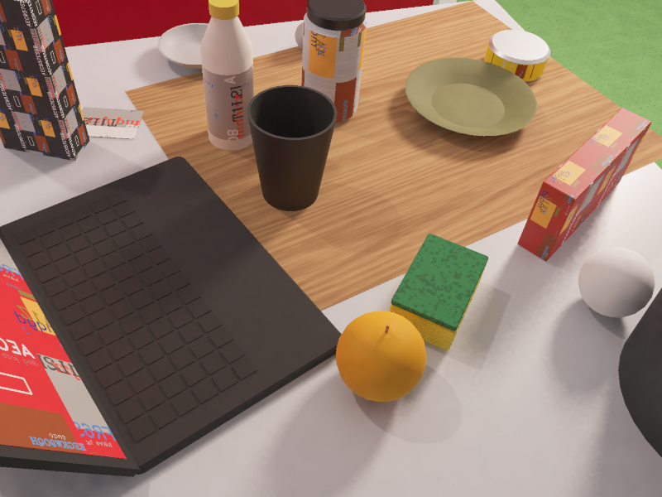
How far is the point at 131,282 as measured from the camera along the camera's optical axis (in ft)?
1.98

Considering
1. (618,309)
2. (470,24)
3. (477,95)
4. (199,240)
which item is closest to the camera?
(618,309)

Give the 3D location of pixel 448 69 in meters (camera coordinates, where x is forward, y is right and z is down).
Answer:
(0.875, 0.158, -0.242)

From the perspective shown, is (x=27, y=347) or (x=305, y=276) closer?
(x=27, y=347)

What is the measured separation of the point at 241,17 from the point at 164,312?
73.6 cm

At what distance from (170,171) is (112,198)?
2.73 inches

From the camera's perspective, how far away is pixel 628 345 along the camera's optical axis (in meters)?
0.58

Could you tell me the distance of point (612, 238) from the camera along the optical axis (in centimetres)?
70.1

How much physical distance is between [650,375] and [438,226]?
25.6 centimetres

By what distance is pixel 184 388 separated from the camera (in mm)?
534

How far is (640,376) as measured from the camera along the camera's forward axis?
543 millimetres

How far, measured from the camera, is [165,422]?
51.4cm

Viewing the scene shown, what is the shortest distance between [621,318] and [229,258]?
0.39 metres

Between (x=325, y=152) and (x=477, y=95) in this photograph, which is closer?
(x=325, y=152)

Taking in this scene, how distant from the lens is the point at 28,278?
59.8cm

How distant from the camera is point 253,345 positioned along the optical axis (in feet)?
1.86

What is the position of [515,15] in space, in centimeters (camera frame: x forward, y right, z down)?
(272.3, 77.7, -97.9)

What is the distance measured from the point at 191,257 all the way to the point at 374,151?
26.5cm

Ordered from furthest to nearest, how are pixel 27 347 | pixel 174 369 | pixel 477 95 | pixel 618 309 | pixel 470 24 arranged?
pixel 470 24, pixel 477 95, pixel 618 309, pixel 174 369, pixel 27 347

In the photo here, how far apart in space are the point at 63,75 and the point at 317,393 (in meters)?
0.42

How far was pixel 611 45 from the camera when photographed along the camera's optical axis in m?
2.61

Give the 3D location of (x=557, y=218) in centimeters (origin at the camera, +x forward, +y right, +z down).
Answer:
(63.1, 22.0, -2.9)
